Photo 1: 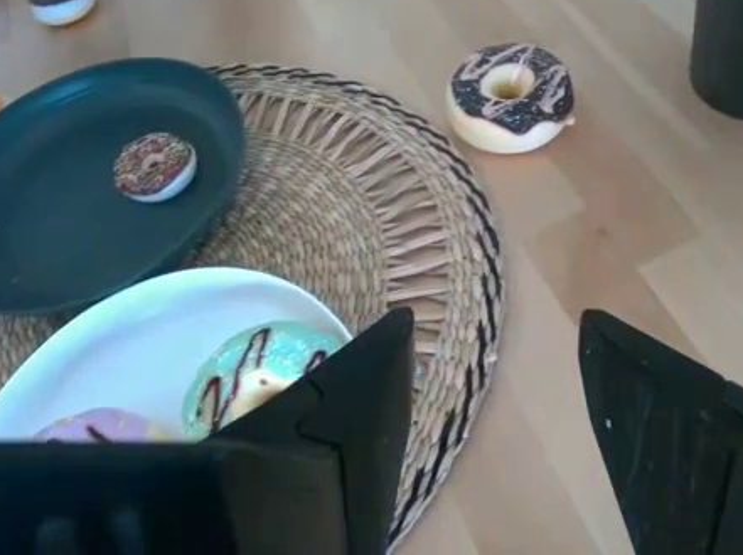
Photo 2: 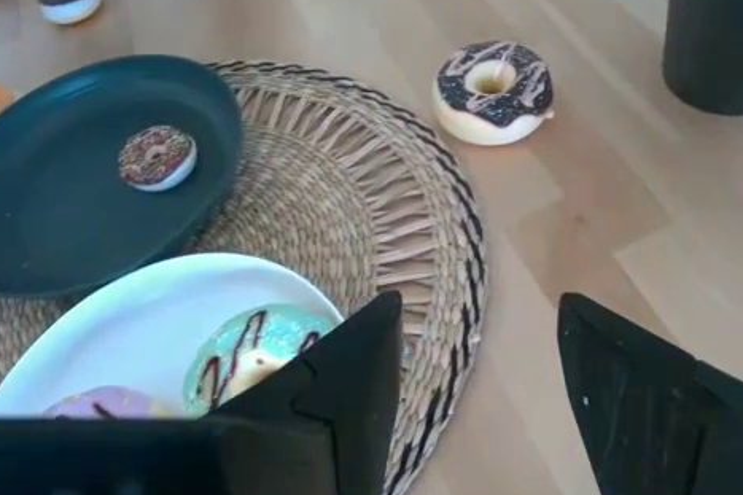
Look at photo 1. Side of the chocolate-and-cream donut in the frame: right.
